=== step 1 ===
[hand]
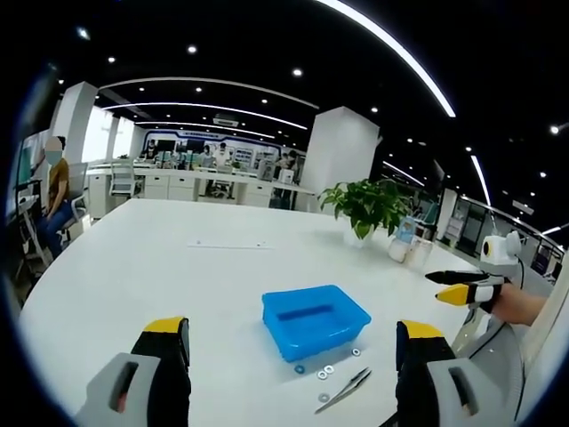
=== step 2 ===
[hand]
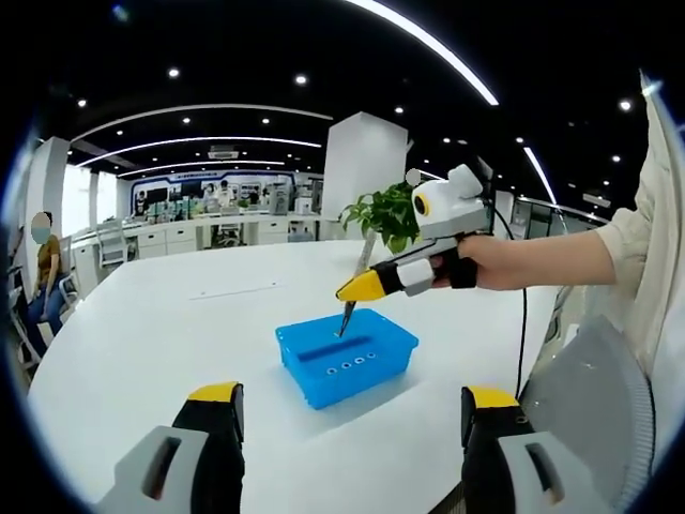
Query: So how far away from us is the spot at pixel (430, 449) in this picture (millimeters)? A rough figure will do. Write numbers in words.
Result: One hundred seventy-seven millimetres.
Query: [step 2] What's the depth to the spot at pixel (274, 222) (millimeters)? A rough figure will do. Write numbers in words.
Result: Two thousand five hundred forty-nine millimetres.
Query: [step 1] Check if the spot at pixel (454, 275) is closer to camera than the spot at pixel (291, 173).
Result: Yes.
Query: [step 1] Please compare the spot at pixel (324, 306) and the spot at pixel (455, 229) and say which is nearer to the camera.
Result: The spot at pixel (324, 306).
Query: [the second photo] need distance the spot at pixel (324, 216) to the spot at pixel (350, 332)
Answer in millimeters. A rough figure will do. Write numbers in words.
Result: Two thousand eight hundred eighty-four millimetres.
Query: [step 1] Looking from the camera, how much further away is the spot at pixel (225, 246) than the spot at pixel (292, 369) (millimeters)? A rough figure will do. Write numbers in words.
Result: Three hundred twenty-five millimetres.
